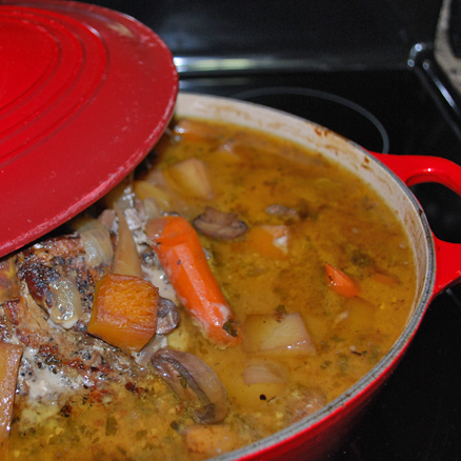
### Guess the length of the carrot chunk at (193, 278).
Estimated 8.3 cm.

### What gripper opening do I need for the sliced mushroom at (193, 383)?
Best guess: 2.2 cm.

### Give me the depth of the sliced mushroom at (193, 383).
Approximately 39.9 cm.

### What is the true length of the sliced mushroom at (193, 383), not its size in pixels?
Roughly 4.9 cm.

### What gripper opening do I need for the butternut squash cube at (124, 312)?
Something like 3.4 cm.

